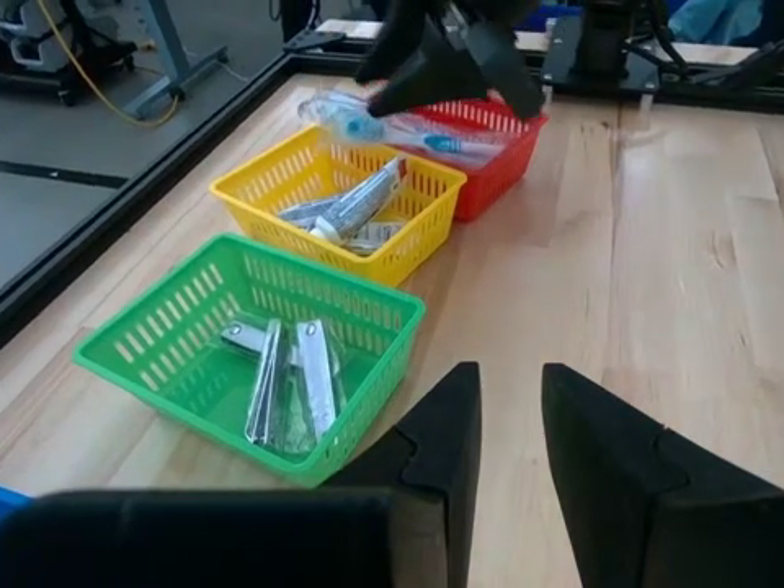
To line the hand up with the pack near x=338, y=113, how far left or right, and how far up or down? I'd say 10.2 centimeters to the left and 5.1 centimeters up.
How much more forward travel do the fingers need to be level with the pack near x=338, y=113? The pack near x=338, y=113: 30.3 centimeters.
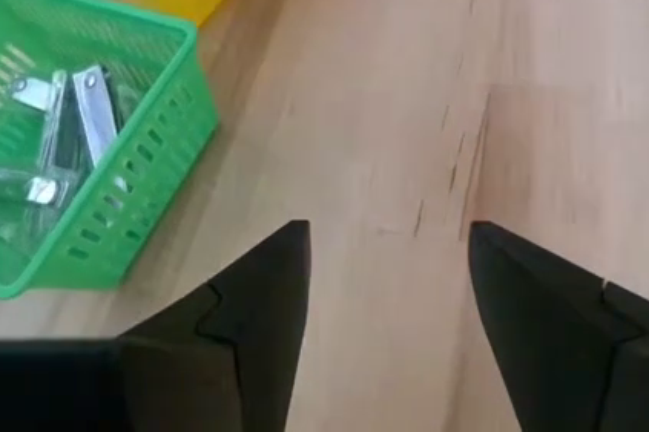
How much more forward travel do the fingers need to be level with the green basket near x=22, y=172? The green basket near x=22, y=172: 10.5 centimeters.
